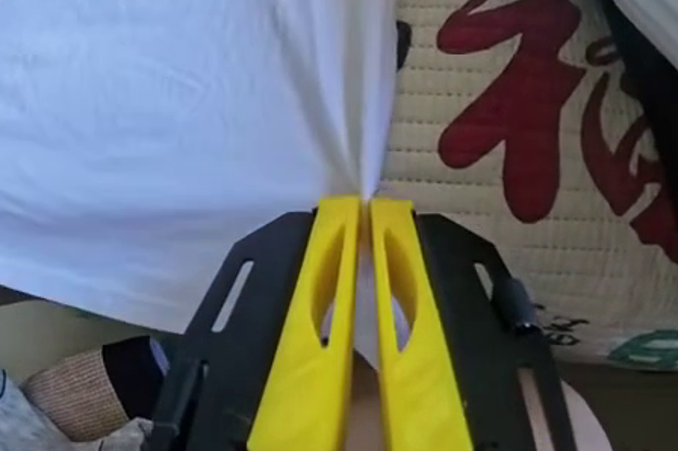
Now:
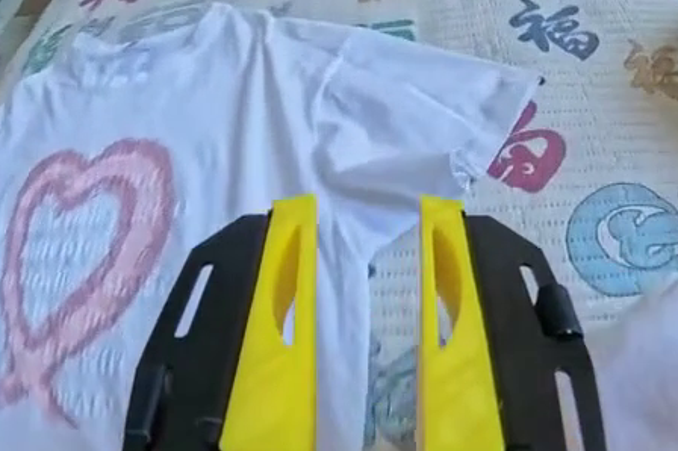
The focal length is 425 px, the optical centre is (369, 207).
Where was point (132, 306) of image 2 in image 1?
out of view
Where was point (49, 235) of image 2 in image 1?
out of view
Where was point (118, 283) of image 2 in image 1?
out of view
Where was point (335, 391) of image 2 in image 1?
out of view
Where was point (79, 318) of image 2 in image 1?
out of view
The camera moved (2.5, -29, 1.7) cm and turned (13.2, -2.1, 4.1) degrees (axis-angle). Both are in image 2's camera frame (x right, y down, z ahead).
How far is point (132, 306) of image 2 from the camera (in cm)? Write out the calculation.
In image 1: out of view, so can't triangulate
Estimated depth: about 31.2 cm
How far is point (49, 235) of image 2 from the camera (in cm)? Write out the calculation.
In image 1: out of view, so can't triangulate
Estimated depth: about 35.9 cm
